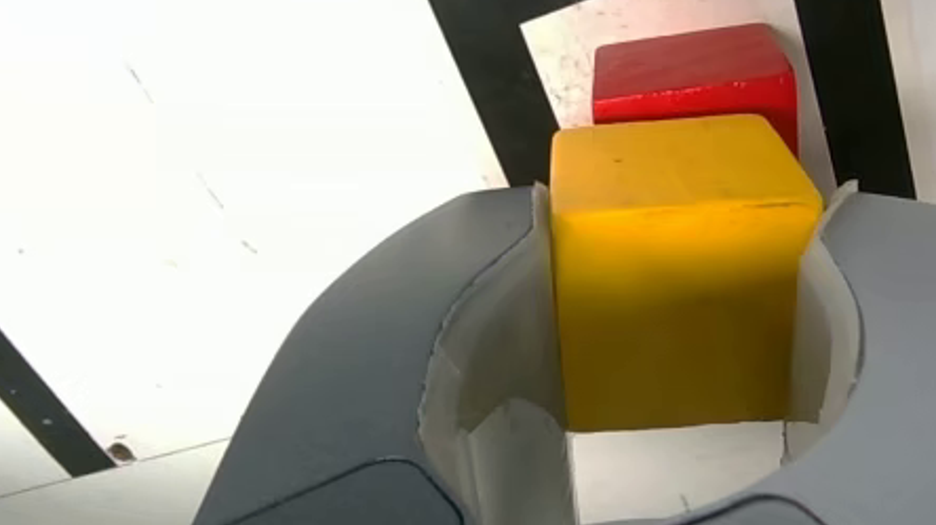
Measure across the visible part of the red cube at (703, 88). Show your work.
Real size ≈ 3.9 cm
Opposite edges: (593, 88), (795, 88)
Size in the image = 795 − 593 = 202 px
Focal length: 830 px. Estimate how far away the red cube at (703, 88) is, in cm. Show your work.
Distance from the camera = focal length × real size ÷ size in the image = 830 × 3.9 ÷ 202 = 16.0 cm
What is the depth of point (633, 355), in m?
0.122
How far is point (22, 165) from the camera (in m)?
0.224
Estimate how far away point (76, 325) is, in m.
0.251
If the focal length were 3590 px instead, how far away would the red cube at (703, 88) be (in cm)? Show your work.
Distance from the camera = focal length × real size ÷ size in the image = 3590 × 3.9 ÷ 202 = 69.3 cm
